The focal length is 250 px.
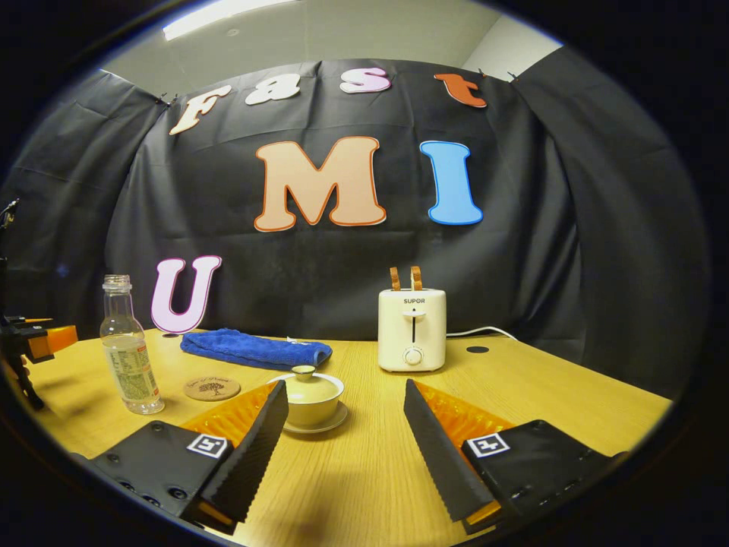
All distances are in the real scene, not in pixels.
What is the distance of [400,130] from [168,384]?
3.321 ft

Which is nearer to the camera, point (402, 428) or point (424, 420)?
point (424, 420)

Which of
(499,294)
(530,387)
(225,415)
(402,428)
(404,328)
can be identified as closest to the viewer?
(225,415)

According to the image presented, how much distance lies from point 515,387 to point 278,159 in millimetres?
923

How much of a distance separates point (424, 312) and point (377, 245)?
0.344 meters

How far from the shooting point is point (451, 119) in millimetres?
714

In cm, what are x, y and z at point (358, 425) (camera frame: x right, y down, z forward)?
(-0.4, 21.5, 25.2)

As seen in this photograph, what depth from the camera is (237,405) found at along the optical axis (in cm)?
9.6

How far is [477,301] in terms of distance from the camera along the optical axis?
0.694 meters

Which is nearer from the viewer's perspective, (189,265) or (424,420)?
(424,420)

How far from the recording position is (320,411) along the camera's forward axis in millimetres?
225

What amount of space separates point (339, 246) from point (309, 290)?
17.8cm

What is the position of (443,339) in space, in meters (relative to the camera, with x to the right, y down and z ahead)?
(0.152, 0.141, 0.435)

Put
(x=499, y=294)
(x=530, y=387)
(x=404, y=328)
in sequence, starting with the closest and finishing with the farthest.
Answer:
(x=530, y=387), (x=404, y=328), (x=499, y=294)

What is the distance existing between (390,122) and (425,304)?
725mm

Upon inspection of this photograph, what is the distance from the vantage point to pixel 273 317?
73.7 centimetres

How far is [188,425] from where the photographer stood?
65mm

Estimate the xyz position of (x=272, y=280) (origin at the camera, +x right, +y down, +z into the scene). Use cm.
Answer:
(-28.7, 2.5, 72.7)

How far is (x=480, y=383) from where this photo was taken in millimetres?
352

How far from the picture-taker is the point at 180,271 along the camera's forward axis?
72.4 centimetres

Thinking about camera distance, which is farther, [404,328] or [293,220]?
[293,220]

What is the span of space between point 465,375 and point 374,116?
3.032 ft

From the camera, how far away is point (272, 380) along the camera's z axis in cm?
35.7
